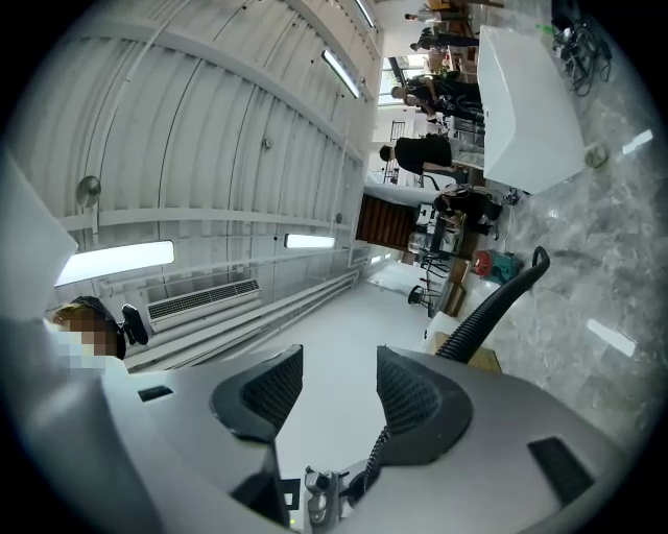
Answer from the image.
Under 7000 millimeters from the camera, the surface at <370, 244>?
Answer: Yes.
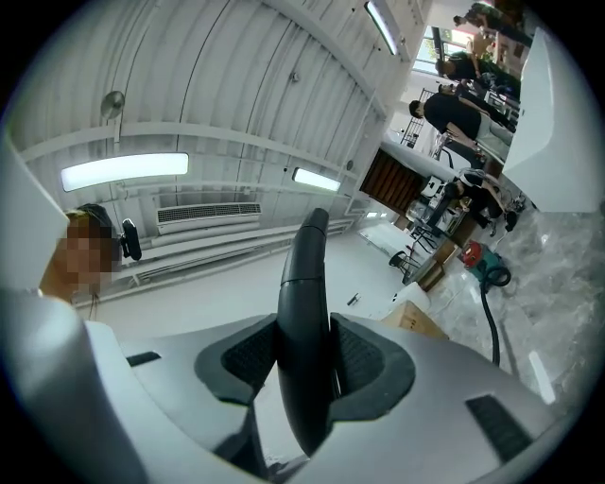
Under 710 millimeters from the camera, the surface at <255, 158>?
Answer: No.
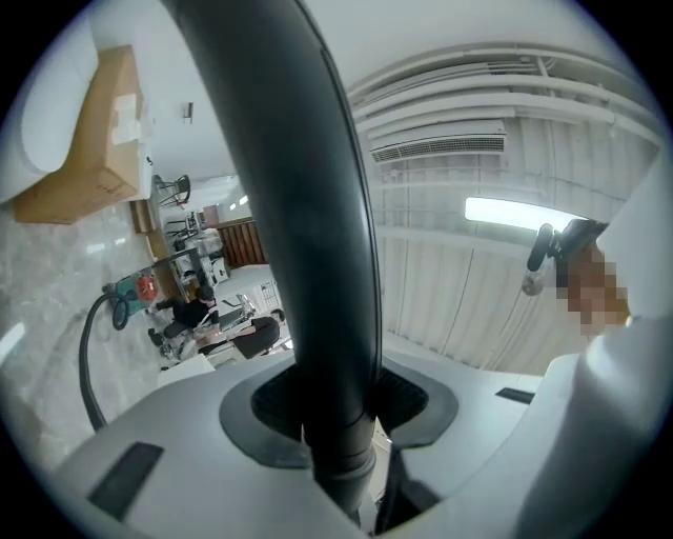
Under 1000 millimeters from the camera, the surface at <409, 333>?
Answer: No.
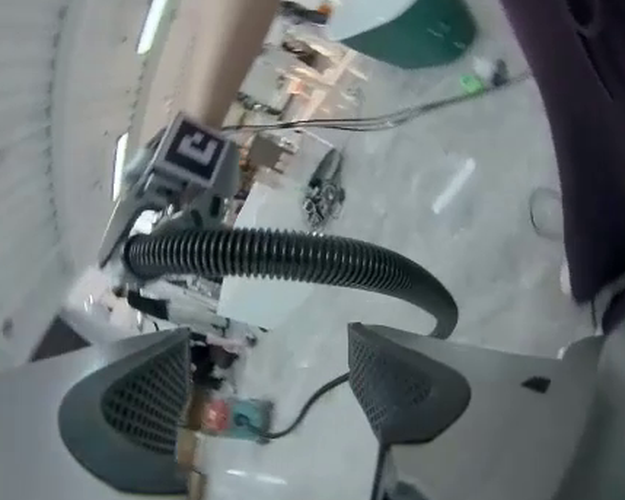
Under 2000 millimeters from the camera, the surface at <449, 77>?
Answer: Yes.
